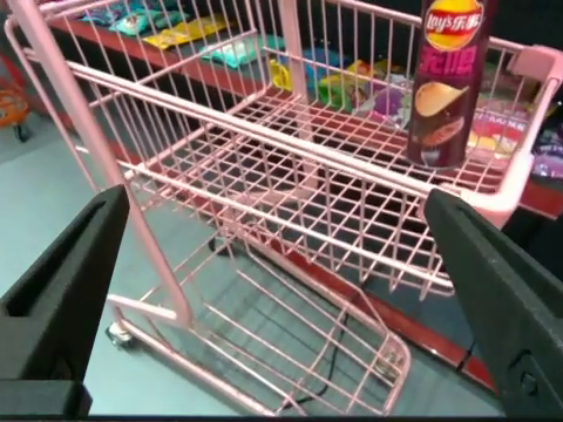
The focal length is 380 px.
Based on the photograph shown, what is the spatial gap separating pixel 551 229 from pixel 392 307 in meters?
0.377

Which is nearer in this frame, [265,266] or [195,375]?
[195,375]

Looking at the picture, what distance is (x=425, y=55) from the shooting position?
38.6 cm

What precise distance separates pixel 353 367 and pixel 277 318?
0.696 ft

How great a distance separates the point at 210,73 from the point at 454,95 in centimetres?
64.5

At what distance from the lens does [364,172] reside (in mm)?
252

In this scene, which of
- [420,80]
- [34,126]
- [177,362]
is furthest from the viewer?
[34,126]

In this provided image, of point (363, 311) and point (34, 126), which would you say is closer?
point (363, 311)

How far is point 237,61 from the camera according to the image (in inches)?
33.73

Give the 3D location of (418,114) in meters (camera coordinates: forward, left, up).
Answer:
(0.429, -0.149, 0.106)

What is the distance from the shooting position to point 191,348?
0.906 m

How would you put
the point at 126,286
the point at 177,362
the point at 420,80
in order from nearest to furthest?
the point at 420,80, the point at 177,362, the point at 126,286

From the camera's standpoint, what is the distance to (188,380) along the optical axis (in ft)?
2.800

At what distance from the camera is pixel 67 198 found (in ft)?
4.173

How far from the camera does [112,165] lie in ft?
1.281

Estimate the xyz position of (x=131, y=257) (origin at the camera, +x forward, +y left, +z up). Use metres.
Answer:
(1.086, 0.439, -0.137)

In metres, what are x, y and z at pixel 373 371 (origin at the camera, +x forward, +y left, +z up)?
(0.851, -0.204, -0.356)

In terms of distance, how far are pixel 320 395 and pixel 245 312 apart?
26.7 centimetres

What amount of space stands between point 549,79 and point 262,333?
759 mm

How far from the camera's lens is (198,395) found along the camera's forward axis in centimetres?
83.1

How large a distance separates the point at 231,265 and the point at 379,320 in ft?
1.361

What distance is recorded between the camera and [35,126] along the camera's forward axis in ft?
5.120

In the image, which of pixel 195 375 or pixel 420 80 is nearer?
pixel 420 80
